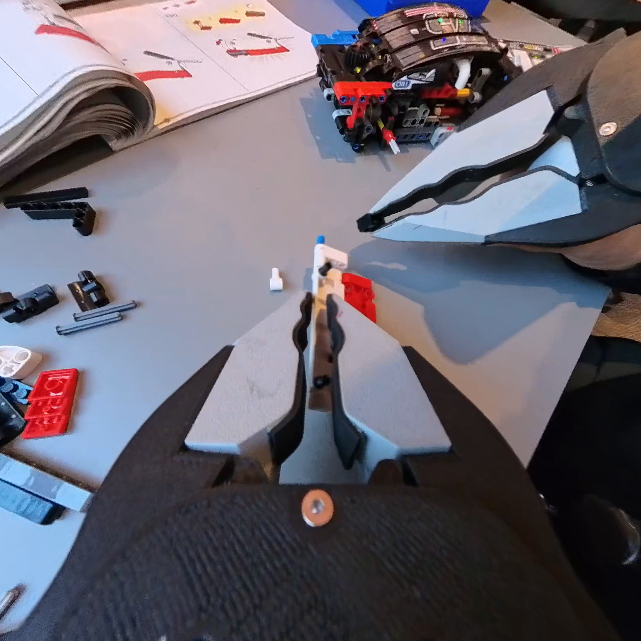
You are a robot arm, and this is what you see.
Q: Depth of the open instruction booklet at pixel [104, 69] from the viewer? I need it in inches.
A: Close to 7.0 in.
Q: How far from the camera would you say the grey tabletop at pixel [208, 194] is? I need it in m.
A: Looks like 0.210 m.
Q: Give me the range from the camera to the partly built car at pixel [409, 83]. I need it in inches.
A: I'd estimate 8.2 in.
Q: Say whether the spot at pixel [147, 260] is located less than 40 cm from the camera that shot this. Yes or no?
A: Yes.
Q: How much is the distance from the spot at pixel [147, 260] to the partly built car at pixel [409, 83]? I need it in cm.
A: The distance is about 23.5 cm.
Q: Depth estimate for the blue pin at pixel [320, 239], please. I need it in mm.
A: Around 173 mm.
